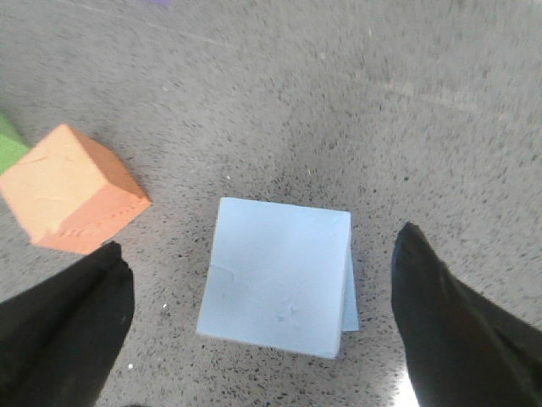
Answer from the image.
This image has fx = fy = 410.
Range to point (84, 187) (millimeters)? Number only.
269
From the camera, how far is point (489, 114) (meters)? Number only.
0.295
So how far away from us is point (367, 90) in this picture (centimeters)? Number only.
31.7
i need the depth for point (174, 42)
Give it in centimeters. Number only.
36.4
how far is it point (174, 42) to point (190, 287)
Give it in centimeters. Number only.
21.0
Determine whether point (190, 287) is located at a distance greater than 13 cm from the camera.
yep
